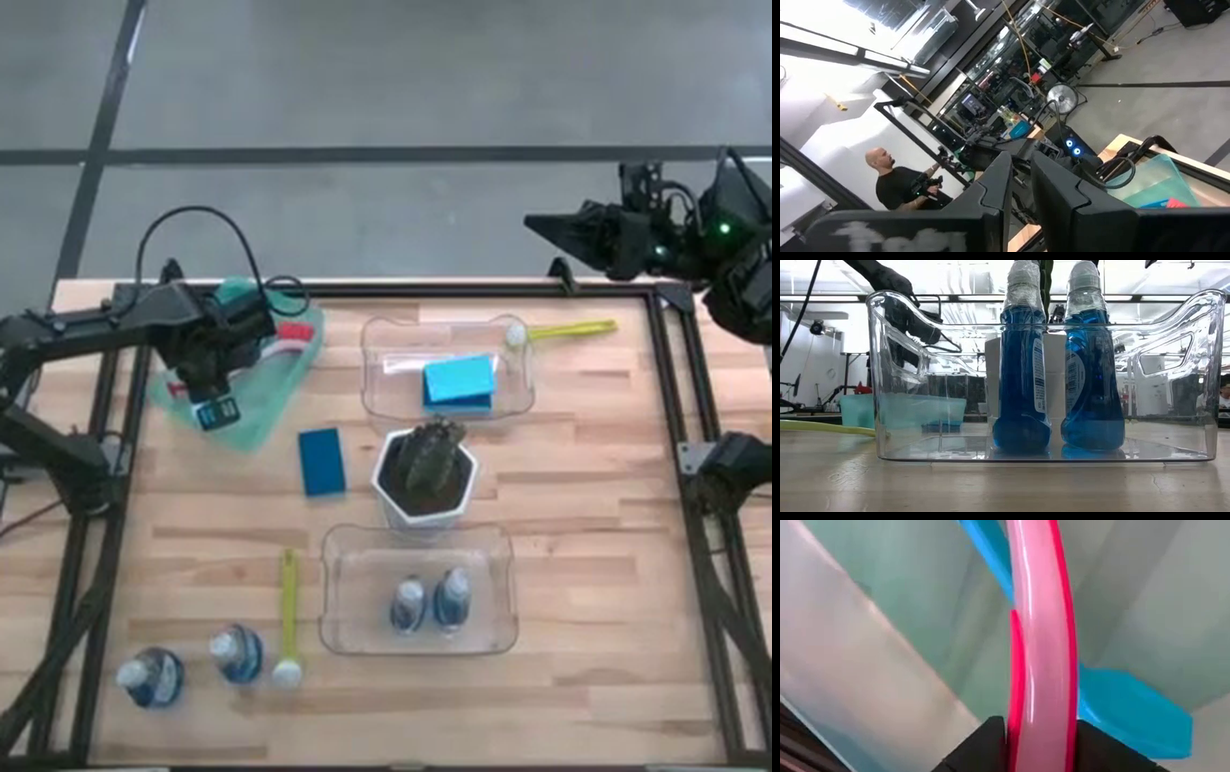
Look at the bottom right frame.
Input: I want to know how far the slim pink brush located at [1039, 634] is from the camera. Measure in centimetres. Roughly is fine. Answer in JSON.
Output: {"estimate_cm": 9}
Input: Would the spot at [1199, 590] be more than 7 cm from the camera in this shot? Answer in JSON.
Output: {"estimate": true}
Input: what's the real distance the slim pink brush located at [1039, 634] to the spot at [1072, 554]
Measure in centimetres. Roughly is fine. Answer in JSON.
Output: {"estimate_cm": 8}
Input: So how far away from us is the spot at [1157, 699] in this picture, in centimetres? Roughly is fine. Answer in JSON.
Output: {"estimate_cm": 16}
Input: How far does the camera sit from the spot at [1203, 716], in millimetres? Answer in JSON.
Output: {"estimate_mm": 165}
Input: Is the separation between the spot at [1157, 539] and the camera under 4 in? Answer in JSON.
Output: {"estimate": false}
